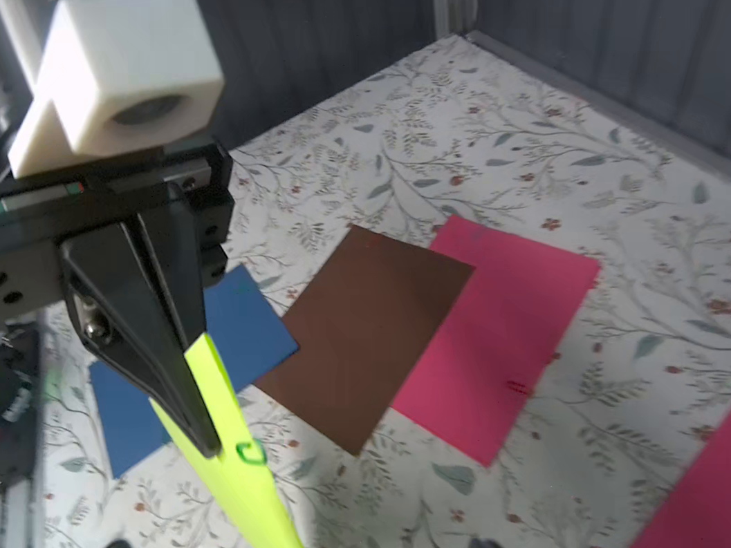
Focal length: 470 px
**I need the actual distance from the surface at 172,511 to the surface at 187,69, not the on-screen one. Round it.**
38 centimeters.

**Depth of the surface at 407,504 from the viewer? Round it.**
35 centimeters.

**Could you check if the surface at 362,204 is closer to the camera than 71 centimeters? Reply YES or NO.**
YES.

